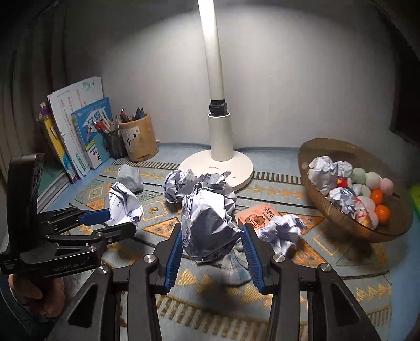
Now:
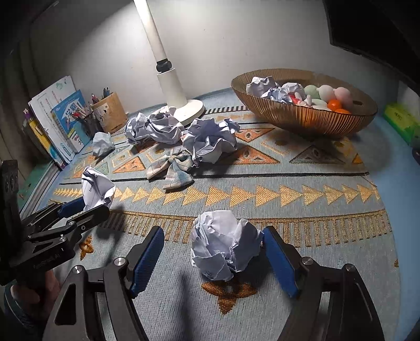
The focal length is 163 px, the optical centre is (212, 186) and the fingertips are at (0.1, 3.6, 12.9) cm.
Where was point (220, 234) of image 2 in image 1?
out of view
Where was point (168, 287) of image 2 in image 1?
out of view
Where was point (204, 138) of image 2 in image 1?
[275, 240]
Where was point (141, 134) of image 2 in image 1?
[184, 192]
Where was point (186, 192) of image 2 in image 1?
[244, 290]
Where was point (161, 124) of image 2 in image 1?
[215, 193]
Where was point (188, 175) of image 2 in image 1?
[247, 273]
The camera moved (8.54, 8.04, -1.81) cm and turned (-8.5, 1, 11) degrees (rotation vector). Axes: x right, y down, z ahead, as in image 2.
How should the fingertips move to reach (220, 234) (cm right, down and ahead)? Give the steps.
Match in image 1: out of view, so can't triangulate
Depth by eye ≈ 10.6 cm
Right of the camera ≈ 0.6 cm
Down from the camera ≈ 3.3 cm
Offset = (right, down, depth) - fingertips = (0.6, 3.3, 10.6) - (0.1, 3.6, 12.9) = (0.5, -0.3, -2.3) cm
Between the fingers? yes
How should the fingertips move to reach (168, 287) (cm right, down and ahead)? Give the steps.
Match in image 1: out of view, so can't triangulate
Depth by eye ≈ 12.2 cm
Right of the camera ≈ -3.9 cm
Down from the camera ≈ 9.2 cm
Offset = (right, down, depth) - fingertips = (-3.9, 9.2, 12.2) - (0.1, 3.6, 12.9) = (-4.0, 5.6, -0.7) cm
Between the fingers? no
